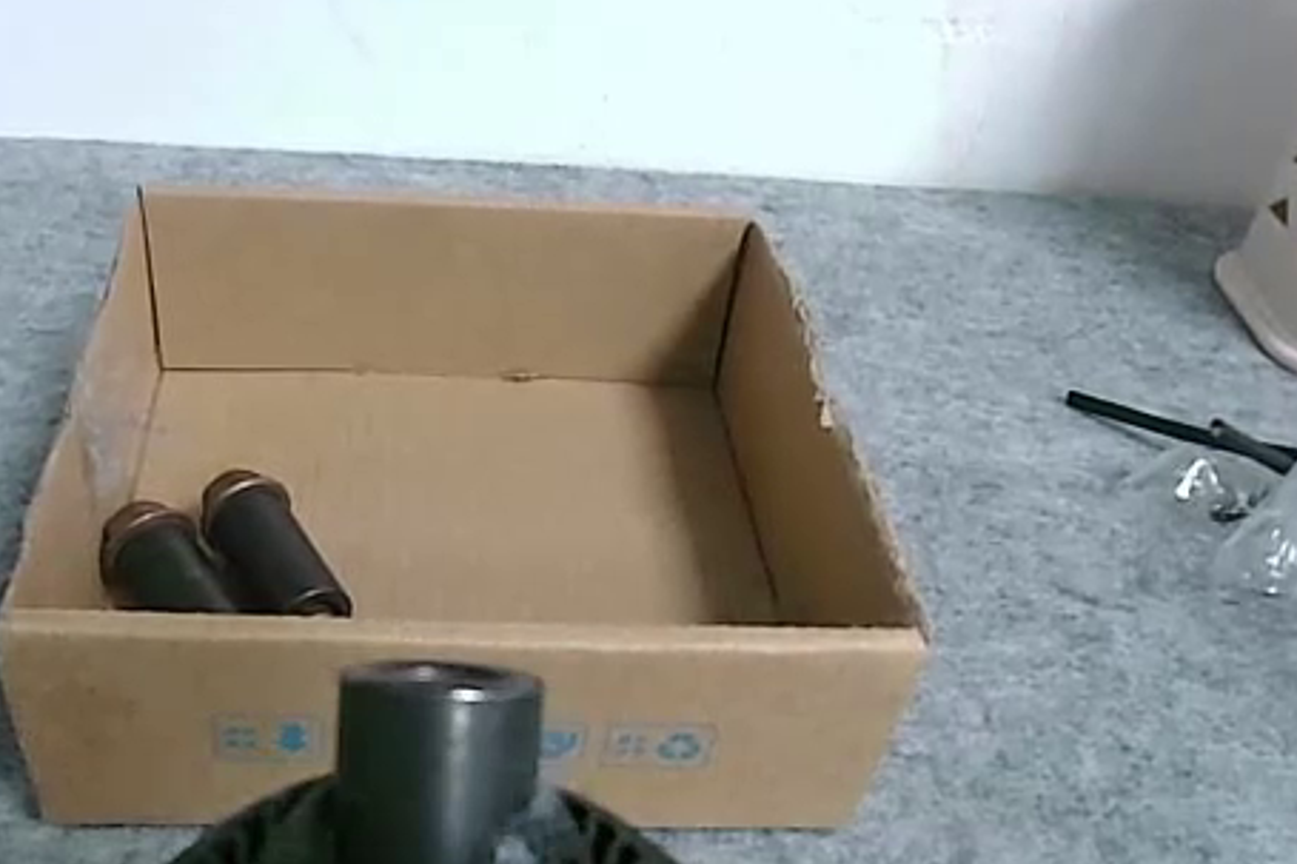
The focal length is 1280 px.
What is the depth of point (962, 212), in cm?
44.1
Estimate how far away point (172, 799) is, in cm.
22.6
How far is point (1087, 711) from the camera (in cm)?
27.4
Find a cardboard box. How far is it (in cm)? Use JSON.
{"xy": [551, 432], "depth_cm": 32.8}
